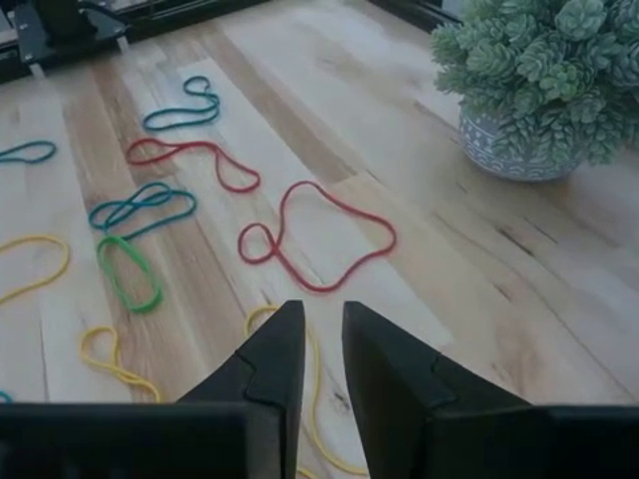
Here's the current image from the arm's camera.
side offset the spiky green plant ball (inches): right 5.8
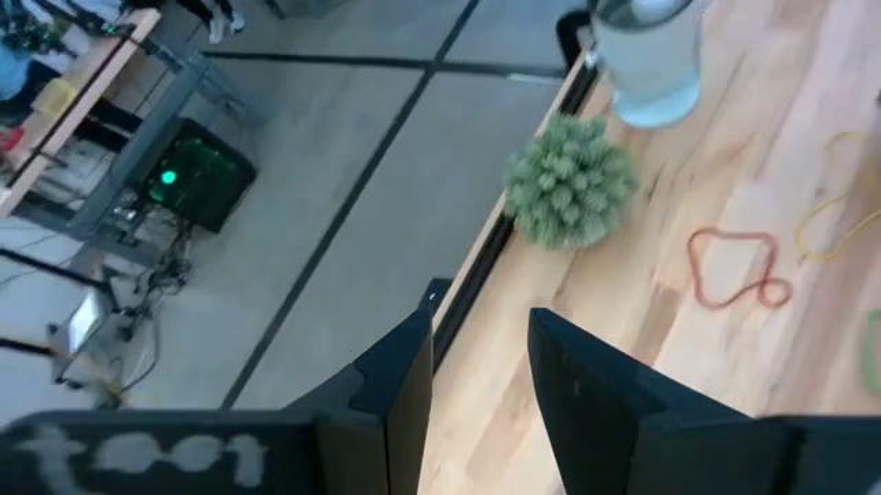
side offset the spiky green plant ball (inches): right 4.7
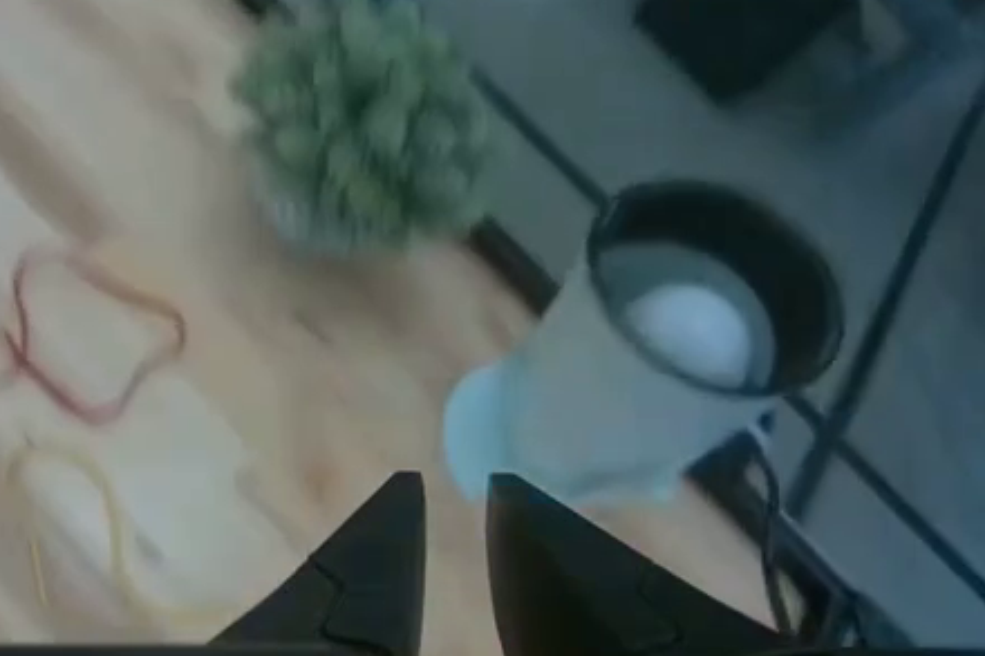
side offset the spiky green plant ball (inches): left 1.0
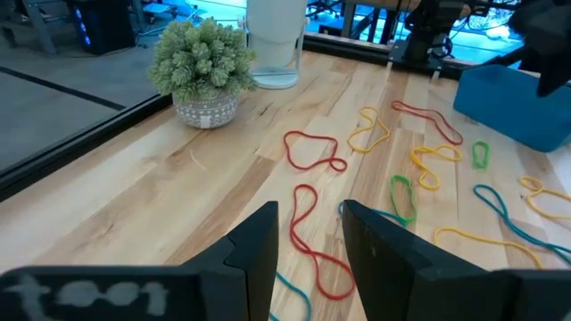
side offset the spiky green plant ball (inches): left 4.7
